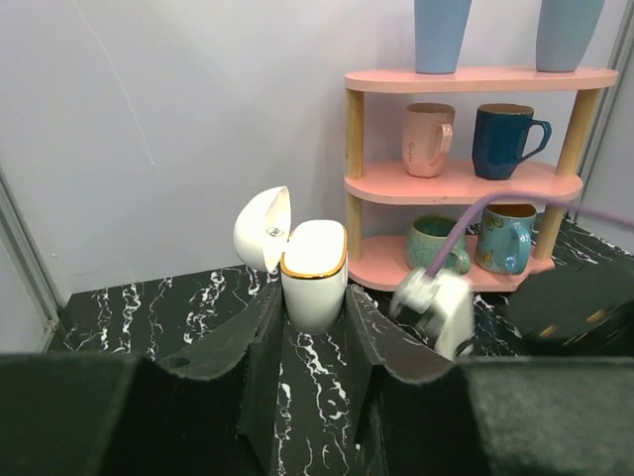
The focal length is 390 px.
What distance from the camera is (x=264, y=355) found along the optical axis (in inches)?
3.47

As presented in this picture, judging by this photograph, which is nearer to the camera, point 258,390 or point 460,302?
point 258,390

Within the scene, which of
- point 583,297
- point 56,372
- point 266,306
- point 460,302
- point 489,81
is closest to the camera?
point 56,372

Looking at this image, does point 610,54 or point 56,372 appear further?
point 610,54

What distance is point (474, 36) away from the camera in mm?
710

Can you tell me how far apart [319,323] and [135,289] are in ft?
2.299

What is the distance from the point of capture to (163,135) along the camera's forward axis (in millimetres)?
642

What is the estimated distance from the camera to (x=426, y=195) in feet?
1.962

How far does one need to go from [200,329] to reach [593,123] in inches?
37.73

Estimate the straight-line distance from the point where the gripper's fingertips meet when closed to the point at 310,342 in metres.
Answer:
0.472

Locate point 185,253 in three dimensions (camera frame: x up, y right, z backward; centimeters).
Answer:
(-2.3, -26.1, -75.9)

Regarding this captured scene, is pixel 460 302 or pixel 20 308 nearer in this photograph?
pixel 460 302

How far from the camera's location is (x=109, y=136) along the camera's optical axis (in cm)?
61.9

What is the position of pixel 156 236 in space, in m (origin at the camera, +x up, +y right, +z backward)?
(0.010, -0.306, -0.725)

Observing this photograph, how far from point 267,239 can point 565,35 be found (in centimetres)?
61.2

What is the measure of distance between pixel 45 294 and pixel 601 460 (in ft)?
2.743

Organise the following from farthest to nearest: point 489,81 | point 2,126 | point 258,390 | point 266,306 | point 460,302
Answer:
point 2,126 > point 489,81 > point 460,302 > point 266,306 > point 258,390

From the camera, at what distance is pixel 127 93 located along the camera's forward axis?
0.598 m

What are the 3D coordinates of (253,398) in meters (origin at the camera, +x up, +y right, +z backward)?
(-0.030, -0.012, -0.073)

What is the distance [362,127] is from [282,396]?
425 mm

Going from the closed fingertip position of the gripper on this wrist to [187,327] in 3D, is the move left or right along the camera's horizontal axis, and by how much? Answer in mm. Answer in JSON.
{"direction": "left", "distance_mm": 214}

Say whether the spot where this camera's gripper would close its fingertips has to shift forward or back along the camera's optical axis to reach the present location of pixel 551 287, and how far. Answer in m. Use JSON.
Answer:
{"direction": "forward", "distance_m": 0.059}

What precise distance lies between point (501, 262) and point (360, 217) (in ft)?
0.850

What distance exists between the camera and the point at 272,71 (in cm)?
64.4

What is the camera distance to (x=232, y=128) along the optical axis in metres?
0.668

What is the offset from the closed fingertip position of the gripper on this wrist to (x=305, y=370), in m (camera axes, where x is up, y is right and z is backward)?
(-0.164, -0.016, -0.402)

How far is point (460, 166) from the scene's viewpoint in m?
0.709
